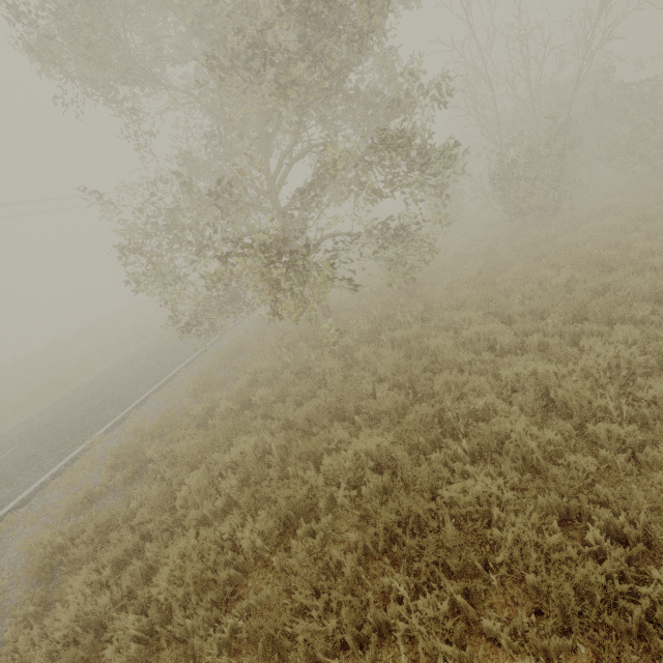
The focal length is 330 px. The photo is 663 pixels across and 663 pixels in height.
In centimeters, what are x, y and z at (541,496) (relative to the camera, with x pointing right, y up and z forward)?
(260, -205, 411)

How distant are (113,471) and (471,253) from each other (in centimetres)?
1413

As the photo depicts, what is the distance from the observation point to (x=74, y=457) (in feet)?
29.8

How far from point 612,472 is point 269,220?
7258 millimetres

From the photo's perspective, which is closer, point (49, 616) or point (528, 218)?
point (49, 616)

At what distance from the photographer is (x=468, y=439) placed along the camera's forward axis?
519cm

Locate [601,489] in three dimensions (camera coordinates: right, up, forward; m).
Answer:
(2.94, -1.72, 3.61)

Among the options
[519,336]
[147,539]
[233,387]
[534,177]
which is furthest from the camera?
[534,177]

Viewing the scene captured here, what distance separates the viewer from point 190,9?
6461mm

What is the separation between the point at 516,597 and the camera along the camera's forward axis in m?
3.25

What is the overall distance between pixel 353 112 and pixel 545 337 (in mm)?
7958

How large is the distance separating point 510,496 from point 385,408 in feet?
8.47

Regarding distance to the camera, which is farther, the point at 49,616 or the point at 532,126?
the point at 532,126

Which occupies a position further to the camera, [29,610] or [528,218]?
[528,218]

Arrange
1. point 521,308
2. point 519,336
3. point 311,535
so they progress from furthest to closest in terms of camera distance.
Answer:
point 521,308, point 519,336, point 311,535

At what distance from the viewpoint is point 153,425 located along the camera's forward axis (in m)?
8.62

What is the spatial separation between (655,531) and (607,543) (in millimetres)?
416

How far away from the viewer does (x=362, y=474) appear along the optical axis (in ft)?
17.3

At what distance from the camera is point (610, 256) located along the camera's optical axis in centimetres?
851

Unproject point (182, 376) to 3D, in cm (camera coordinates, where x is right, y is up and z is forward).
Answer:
(-568, -172, 1266)

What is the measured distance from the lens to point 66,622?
13.2 ft

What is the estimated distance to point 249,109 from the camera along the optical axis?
670 centimetres

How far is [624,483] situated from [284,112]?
8.18 m
